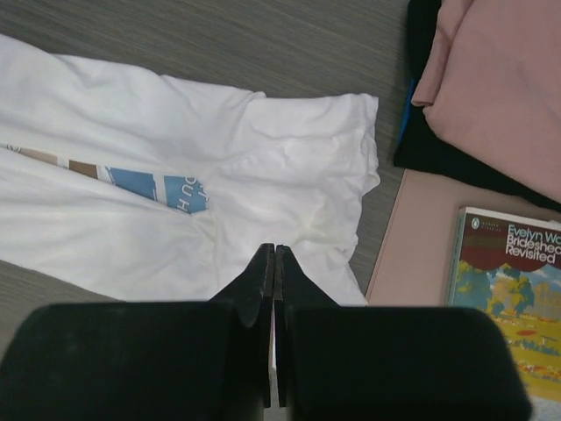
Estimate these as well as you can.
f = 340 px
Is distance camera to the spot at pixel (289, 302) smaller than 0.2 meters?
yes
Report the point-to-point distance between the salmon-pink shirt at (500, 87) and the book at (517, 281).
0.191 meters
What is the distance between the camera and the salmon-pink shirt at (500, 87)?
0.314 meters
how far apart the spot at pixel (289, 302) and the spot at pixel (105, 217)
0.309 meters
